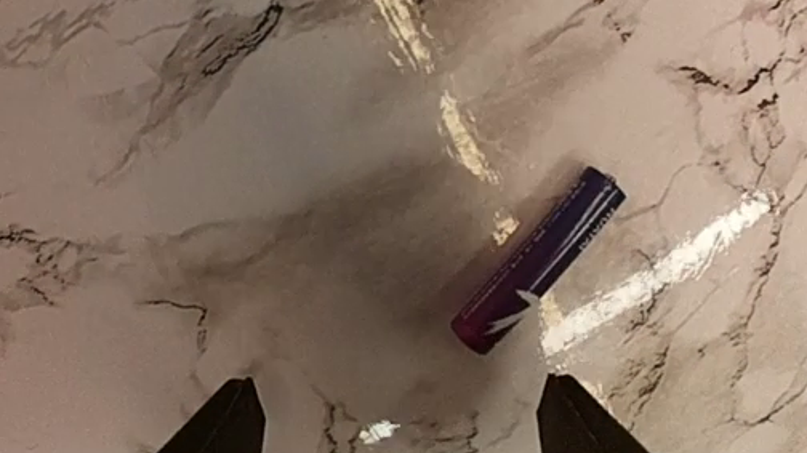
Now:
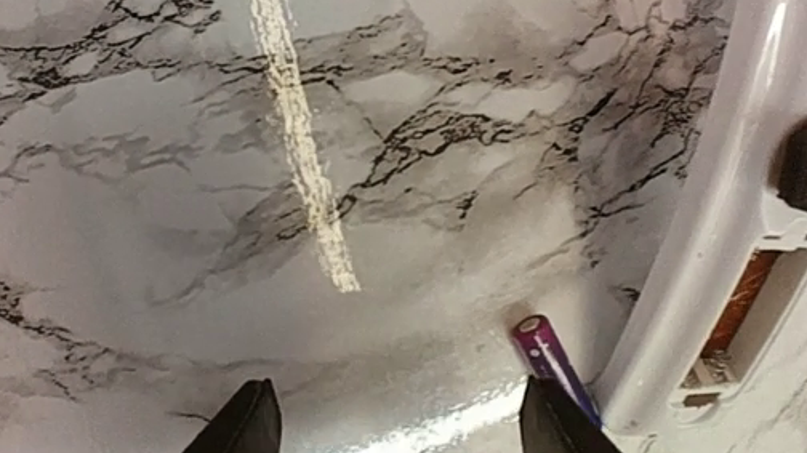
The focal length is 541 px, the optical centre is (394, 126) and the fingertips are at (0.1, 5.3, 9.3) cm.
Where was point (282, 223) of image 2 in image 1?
[206, 56]
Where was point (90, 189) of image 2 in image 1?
[26, 80]
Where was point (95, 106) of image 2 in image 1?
out of view
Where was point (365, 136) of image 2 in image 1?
out of view
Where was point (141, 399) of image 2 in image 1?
[109, 291]
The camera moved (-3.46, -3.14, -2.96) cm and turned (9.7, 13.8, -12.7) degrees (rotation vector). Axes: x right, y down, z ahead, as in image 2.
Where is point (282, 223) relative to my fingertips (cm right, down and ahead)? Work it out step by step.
In image 1: (206, 56)
Lens distortion: small
Without the rotation = (206, 56) rotated by (-9.7, -13.8, 12.7) degrees = (61, 86)
Parallax in x = 61 - 282 = -221 px
Pixels from centre = 61 - 394 = -333 px
Depth = (focal length · move right - pixels from centre · move ahead) / parallax = (541 · (-3.46) - (-333) · (-2.96)) / (-221) = (-1871.86 - 985.68) / (-221) = -2857.54 / (-221) = 12.9 cm
Right of the camera = (x - centre x) · depth / focal length = (282 - 394) · 12.9 / 541 = -2.7 cm
Down from the camera = (y - centre y) · depth / focal length = (223 - 126) · 12.9 / 541 = 2.3 cm
Offset = (right, down, depth) - fingertips = (-2.7, 2.3, 12.9) - (0.1, 5.3, 9.3) = (-2.8, -3.0, 3.6) cm
Would closing now pinch that exact spot? no
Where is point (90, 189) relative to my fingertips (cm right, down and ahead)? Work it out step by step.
In image 1: (26, 80)
Lens distortion: too large to triangulate
Depth ≈ 11.6 cm
Right of the camera ≈ -7.3 cm
Down from the camera ≈ 1.5 cm
Offset = (right, down, depth) - fingertips = (-7.3, 1.5, 11.6) - (0.1, 5.3, 9.3) = (-7.4, -3.8, 2.3) cm
Would closing now pinch that exact spot? no
